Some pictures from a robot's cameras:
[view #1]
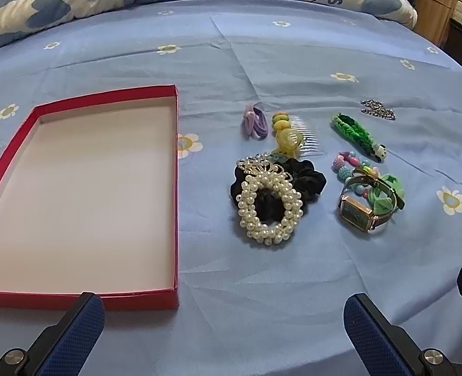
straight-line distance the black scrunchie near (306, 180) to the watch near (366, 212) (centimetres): 6.2
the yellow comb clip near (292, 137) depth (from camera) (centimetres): 29.3
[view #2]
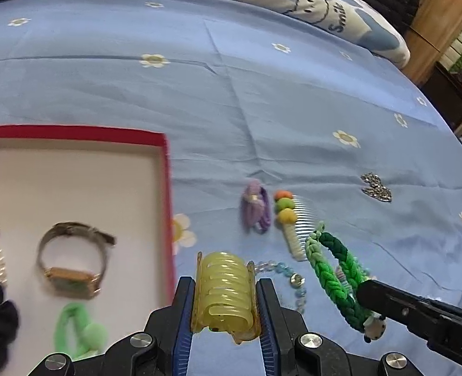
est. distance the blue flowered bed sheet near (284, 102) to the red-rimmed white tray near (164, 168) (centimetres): 26.5
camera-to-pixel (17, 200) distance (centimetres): 20.7
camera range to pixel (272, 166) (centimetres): 33.9
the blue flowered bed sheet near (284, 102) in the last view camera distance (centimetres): 44.7
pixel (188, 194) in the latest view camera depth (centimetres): 27.5
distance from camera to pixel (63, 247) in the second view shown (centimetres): 19.7
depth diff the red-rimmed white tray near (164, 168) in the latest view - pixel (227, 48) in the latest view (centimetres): -25.6
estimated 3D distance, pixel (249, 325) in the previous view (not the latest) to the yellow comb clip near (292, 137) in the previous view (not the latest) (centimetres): 19.2
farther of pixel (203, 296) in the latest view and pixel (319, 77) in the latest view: pixel (319, 77) in the latest view
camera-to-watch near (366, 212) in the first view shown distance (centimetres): 22.9
